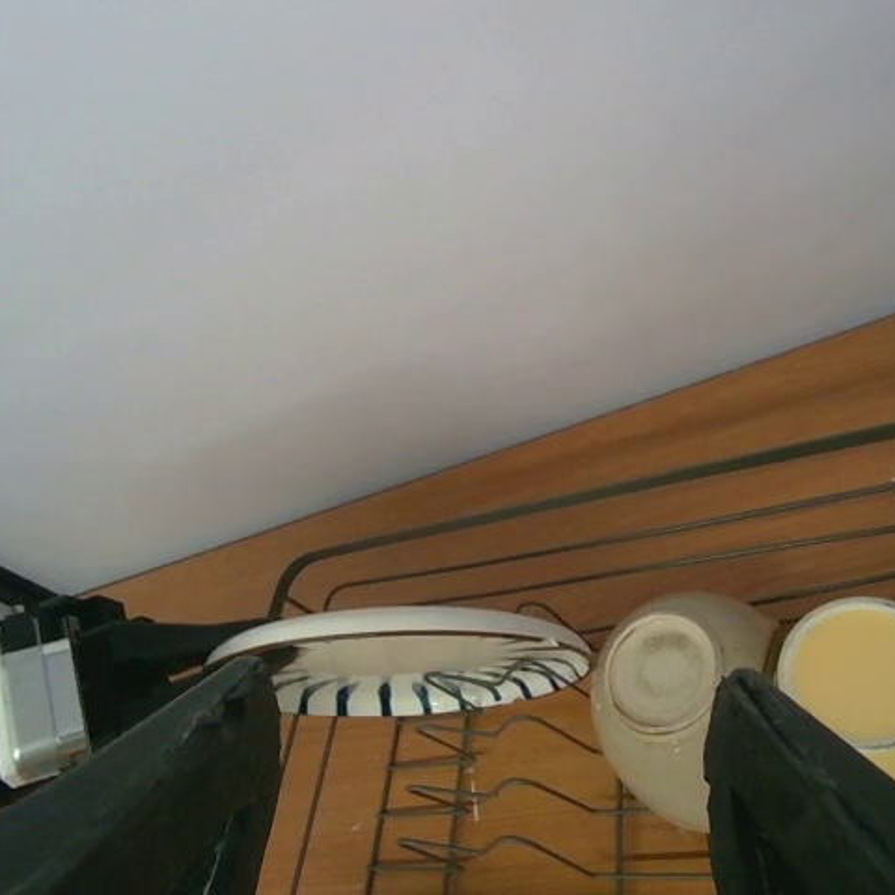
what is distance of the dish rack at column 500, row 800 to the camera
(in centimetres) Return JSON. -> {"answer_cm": 43.8}
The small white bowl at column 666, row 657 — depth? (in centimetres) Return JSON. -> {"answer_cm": 34.5}
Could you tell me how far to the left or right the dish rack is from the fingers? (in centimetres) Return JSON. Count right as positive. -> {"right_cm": 0.4}
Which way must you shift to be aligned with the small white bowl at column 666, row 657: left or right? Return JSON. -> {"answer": "right"}
